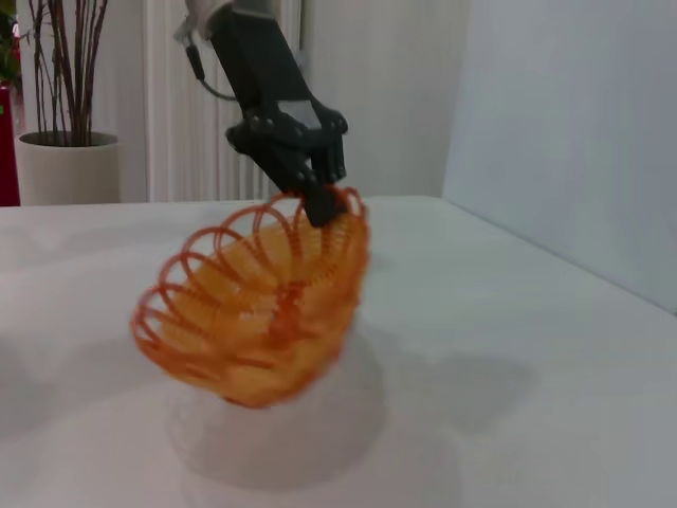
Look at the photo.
**Find the depth of the spot at pixel (x=41, y=433). (in m) Format: JSON**
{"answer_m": 0.373}

**How far away from the viewer does the spot at pixel (x=376, y=274) sit, in m? Format: JSON**
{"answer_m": 0.644}

**I'm trying to figure out how much farther back the spot at pixel (x=491, y=297) is than the spot at pixel (x=645, y=459). Any idea, in m? Format: JSON**
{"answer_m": 0.217}

**Find how much deeper the spot at pixel (x=350, y=362) is than the spot at pixel (x=288, y=424) in this image. (in m) Format: JSON**
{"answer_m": 0.080}

**Distance, the spot at pixel (x=416, y=58) to the spot at pixel (x=645, y=459), in m? Format: JSON**
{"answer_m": 1.082}

**In the actual world, the spot at pixel (x=491, y=297) is how far from the spot at pixel (x=376, y=274), in m? Format: JSON**
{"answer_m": 0.115}

**What's the depth of the spot at pixel (x=416, y=58) in this frame, in m? Format: JSON**
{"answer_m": 1.337}

